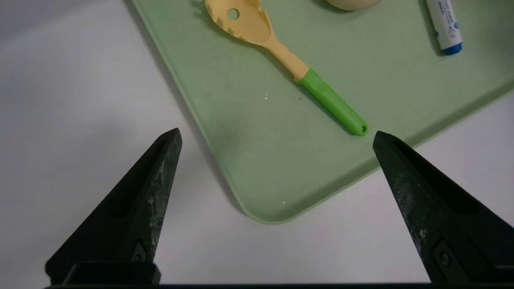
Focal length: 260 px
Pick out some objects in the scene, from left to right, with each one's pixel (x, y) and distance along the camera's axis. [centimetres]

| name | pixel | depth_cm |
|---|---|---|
| green tray | [280, 155] | 22.4 |
| blue and white marker | [446, 26] | 23.0 |

